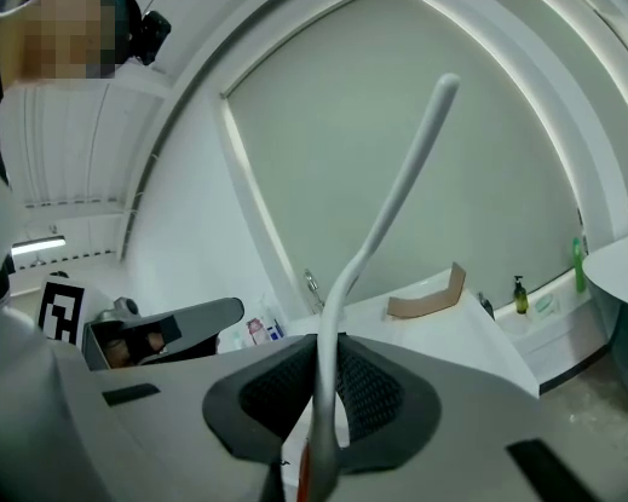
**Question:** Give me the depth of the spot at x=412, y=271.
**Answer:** 0.790 metres.

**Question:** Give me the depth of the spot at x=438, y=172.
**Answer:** 0.666 metres.

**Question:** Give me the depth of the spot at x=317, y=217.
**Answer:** 0.959 metres.

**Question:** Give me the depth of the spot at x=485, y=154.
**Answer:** 0.550 metres.

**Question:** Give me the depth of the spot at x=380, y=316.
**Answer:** 0.604 metres.

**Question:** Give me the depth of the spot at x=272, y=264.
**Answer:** 0.993 metres.

